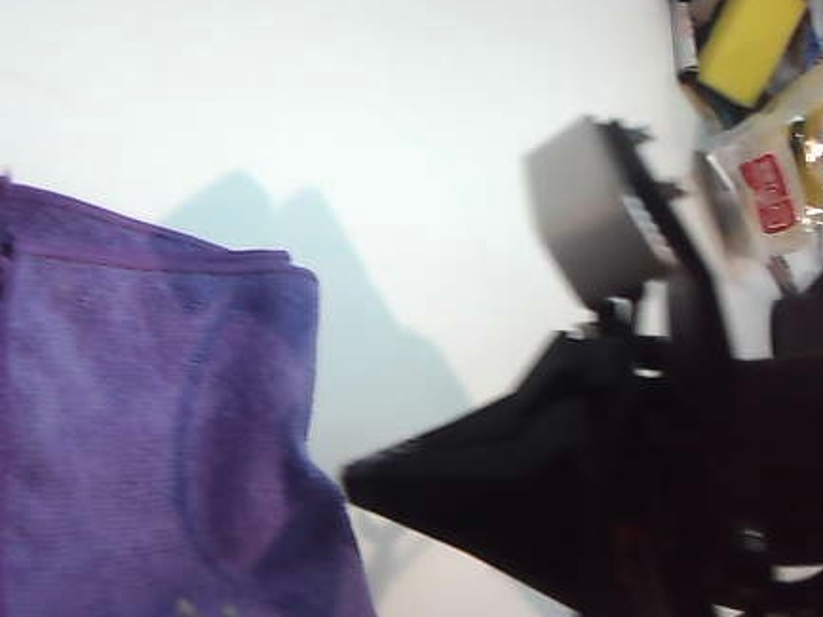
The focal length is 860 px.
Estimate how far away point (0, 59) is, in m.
0.281
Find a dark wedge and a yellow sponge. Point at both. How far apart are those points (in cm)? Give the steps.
Dark wedge: at (354, 477), depth ≈ 27.2 cm
Yellow sponge: at (753, 35), depth ≈ 78.0 cm
Difference in the image plane ≈ 49.5 cm
Depth difference = 78.0 - 27.2 = 50.8 cm
Straight-line distance = √(difference in the image plane² + depth difference²) = √(49.5² + 50.8²) = 70.9 cm
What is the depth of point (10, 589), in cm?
23.7
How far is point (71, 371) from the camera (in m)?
0.265
